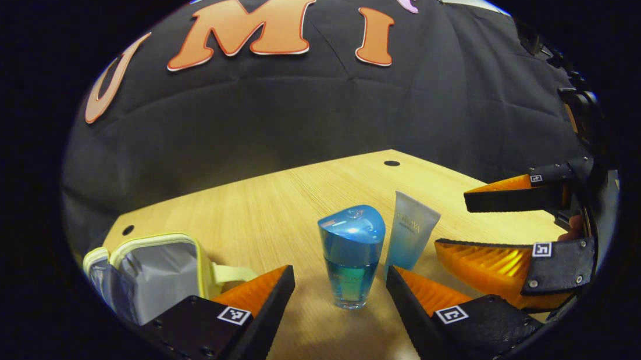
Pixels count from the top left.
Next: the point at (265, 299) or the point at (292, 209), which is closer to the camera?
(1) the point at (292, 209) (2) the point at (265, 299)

(2)

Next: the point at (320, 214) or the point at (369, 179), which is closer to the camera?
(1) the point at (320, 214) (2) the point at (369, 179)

(1)

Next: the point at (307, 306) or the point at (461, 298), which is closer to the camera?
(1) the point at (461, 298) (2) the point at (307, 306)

(1)

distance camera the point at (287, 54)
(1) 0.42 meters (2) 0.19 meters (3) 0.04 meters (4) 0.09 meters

(1)

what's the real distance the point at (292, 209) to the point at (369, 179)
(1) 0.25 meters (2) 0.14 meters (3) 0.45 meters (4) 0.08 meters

(1)

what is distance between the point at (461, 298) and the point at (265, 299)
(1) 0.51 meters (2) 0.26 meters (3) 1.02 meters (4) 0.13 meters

(4)

